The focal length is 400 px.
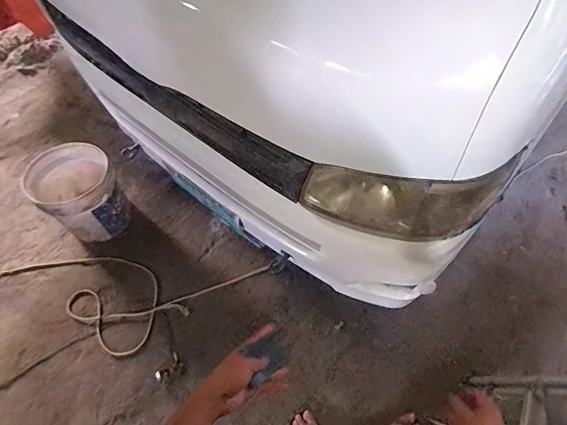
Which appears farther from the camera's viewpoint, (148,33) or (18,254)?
(18,254)

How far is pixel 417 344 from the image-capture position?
1.391 m

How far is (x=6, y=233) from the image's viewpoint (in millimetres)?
1883

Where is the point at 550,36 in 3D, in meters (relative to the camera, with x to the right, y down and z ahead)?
(0.398, -0.262, 0.551)

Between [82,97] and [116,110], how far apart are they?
2.824 feet

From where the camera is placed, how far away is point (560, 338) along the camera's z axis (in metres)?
1.367

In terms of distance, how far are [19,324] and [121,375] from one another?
1.505 feet

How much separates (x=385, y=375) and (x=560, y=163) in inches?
52.63

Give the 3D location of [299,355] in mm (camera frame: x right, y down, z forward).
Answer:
(66, 525, 1470)

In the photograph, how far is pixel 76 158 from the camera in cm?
174.2

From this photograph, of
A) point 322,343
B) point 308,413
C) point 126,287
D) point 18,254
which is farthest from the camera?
point 18,254

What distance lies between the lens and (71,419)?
1.440 metres

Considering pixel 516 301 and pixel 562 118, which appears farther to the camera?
pixel 562 118

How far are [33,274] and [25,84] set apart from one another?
127.9cm

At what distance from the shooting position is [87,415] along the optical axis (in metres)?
1.436

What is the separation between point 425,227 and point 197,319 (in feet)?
3.401

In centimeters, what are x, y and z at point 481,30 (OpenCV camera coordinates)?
(29.3, -26.9, 55.7)

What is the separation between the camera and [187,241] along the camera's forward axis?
177.1 centimetres

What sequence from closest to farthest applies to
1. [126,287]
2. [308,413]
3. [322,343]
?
[308,413]
[322,343]
[126,287]

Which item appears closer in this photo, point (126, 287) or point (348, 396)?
point (348, 396)

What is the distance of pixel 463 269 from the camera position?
62.83 inches

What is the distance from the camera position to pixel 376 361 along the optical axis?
4.621ft

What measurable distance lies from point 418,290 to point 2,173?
7.007 feet
